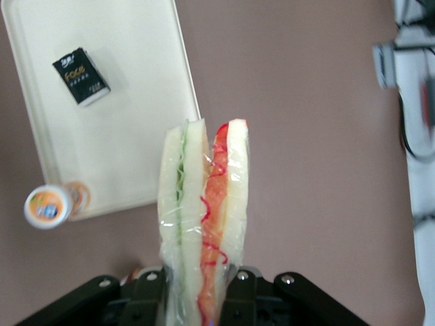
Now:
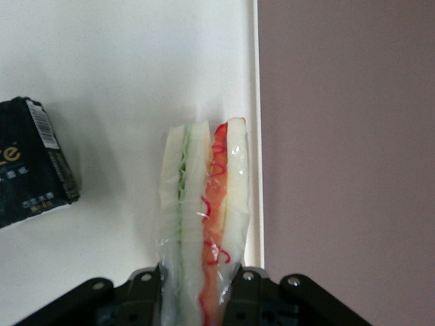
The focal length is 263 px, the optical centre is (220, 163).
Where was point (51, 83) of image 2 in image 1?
[89, 43]
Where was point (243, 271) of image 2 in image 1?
on the gripper
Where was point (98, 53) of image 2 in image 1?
[105, 26]
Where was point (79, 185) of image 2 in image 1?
[109, 86]
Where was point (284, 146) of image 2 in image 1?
[200, 53]
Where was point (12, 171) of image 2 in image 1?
[82, 76]
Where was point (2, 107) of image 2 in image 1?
[74, 52]
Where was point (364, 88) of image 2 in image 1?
[239, 16]
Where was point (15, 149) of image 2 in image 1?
[82, 67]
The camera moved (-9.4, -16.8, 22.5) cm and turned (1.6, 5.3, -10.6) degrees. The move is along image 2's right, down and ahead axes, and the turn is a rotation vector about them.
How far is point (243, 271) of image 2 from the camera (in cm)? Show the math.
Same point in image 1: it moves with the camera, so can't triangulate
Depth by eye ≈ 11.2 cm
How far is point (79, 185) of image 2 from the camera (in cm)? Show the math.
Same point in image 1: (109, 86)
Lens distortion: small
Without the rotation = (109, 86) rotated by (-1.6, -5.3, 10.6) degrees = (97, 69)
Disparity in y = 69 - 185 = -116 px
Pixels from centre = 69 - 163 = -94 px
Depth = (focal length × move down - pixels from centre × move ahead) / disparity = (263 × (-16.8) - (-94) × 22.5) / (-116) = (-4418.4 - (-2115)) / (-116) = -2303.4 / (-116) = 19.9 cm
